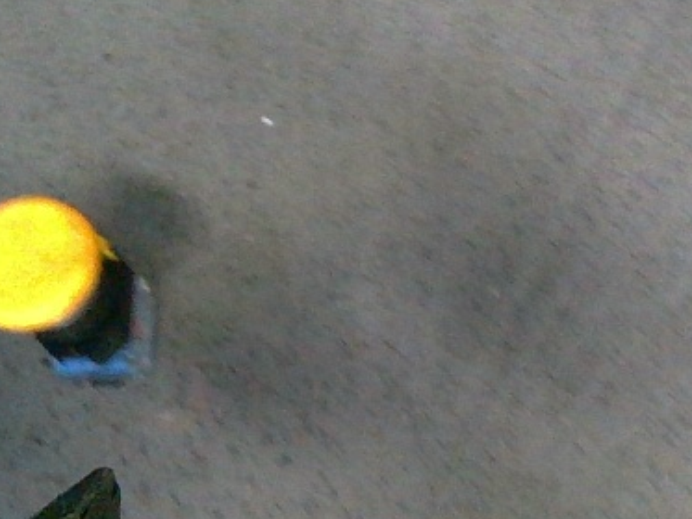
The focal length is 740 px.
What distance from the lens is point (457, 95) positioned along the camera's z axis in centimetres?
29.3

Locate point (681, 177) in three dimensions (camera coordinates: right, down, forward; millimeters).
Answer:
(127, -31, 279)

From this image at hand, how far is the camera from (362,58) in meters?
0.30

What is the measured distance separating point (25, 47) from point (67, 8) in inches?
0.94

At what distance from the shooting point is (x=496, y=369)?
248 millimetres

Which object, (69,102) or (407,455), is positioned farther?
(69,102)

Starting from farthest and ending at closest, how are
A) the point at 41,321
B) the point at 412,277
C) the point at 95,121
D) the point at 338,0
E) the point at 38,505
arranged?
1. the point at 338,0
2. the point at 95,121
3. the point at 412,277
4. the point at 38,505
5. the point at 41,321

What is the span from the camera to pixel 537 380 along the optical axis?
246 mm

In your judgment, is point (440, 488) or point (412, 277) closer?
point (440, 488)

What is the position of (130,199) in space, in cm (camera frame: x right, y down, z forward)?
(-7.8, -2.1, 27.5)

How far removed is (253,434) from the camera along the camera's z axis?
0.24 meters

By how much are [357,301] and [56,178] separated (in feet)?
0.40

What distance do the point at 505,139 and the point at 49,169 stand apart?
0.17 meters

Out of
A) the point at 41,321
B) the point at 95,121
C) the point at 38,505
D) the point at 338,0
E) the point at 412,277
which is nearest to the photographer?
the point at 41,321

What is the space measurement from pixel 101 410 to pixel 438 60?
184 mm

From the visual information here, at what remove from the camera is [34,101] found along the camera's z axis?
0.956 ft

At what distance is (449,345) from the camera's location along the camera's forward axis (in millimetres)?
252

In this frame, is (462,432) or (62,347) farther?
(462,432)

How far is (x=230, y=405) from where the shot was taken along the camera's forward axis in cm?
24.3

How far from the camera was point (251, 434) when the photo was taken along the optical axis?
239 millimetres

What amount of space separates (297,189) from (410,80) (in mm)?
65

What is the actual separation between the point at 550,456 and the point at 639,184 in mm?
111

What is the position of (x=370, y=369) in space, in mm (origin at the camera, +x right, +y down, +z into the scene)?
(8, 38, 248)
